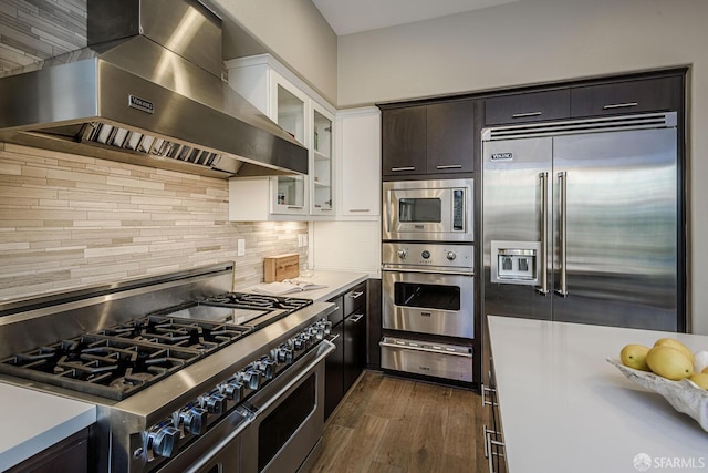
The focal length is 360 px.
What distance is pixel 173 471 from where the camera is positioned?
0.99 metres

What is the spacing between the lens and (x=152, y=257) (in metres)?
1.74

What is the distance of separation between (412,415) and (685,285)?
200 cm

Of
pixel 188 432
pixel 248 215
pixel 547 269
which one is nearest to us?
pixel 188 432

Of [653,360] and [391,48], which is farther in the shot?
[391,48]

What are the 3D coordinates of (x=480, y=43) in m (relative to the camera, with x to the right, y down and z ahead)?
(0.97, -1.47, 2.75)

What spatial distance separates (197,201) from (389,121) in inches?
68.2

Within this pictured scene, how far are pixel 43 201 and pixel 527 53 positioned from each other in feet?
9.78

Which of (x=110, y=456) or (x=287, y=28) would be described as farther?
(x=287, y=28)

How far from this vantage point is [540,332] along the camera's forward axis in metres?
1.47

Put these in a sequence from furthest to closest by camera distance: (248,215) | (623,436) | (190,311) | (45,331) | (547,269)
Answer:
(547,269)
(248,215)
(190,311)
(45,331)
(623,436)

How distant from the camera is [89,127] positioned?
3.97ft

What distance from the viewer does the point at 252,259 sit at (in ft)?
8.14

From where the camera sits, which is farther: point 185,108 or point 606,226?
point 606,226

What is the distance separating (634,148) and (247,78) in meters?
2.57

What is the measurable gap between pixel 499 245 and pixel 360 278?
1096 mm

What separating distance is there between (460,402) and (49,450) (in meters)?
2.50

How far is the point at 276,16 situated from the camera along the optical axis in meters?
2.13

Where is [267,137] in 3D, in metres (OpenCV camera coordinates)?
(-0.39, -0.45, 1.63)

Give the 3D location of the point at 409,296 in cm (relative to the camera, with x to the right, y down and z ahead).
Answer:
(47, 50, 303)

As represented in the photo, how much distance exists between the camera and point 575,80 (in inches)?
99.3

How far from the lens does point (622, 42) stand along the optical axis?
2.42 m

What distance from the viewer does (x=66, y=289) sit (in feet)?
4.45
